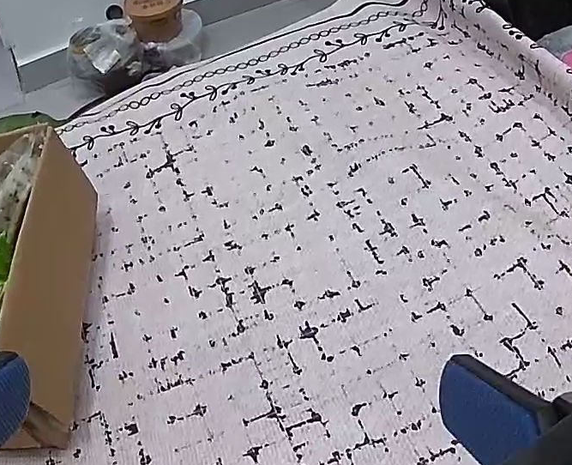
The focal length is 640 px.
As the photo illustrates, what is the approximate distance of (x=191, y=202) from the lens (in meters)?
0.476

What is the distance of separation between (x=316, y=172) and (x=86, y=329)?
0.660 ft

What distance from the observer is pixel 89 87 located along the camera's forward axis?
1399 mm

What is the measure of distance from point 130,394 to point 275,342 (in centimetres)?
9.4

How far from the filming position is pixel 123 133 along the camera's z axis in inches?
21.08

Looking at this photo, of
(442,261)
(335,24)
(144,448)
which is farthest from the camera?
(335,24)

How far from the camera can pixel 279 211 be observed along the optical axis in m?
0.458

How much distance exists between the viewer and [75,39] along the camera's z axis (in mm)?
1284

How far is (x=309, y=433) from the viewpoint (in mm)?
338

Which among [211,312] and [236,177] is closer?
[211,312]

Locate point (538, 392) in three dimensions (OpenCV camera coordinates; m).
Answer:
(0.144, 0.091, 0.336)

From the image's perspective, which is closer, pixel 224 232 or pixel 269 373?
pixel 269 373

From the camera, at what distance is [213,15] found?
1.540 m

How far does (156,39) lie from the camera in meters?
1.352

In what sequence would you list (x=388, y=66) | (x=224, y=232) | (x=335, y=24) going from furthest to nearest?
(x=335, y=24)
(x=388, y=66)
(x=224, y=232)

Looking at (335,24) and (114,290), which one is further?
(335,24)

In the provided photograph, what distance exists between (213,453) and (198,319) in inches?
3.87

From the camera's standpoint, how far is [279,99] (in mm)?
528

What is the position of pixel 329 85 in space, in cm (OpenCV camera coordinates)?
(3.8, -12.5, 53.7)

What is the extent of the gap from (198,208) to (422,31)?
273 millimetres

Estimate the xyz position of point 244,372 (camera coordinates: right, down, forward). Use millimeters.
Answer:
(-24, 84, 377)

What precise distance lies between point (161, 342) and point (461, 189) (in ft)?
0.743

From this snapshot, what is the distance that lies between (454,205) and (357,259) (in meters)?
0.076
